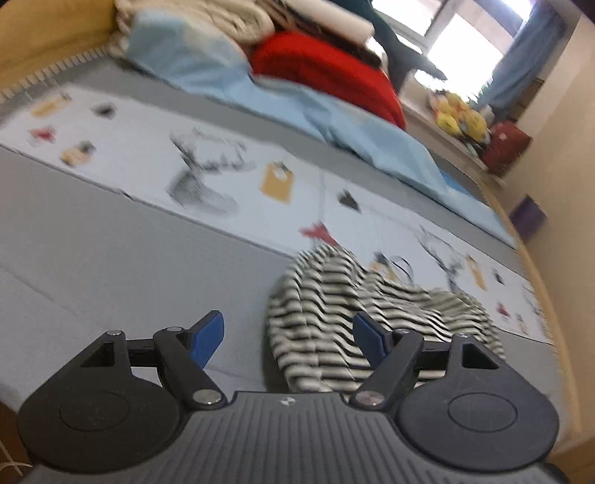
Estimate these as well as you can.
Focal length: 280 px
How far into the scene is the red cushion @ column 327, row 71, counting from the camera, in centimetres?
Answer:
70.4 cm.
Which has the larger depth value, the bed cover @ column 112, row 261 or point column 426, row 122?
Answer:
Point column 426, row 122.
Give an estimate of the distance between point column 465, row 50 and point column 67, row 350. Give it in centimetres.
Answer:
270.2 cm.
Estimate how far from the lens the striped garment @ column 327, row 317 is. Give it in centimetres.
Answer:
33.3 cm.
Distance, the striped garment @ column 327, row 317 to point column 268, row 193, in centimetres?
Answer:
27.2 cm.
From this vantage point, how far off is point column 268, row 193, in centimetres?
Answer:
50.9 cm.
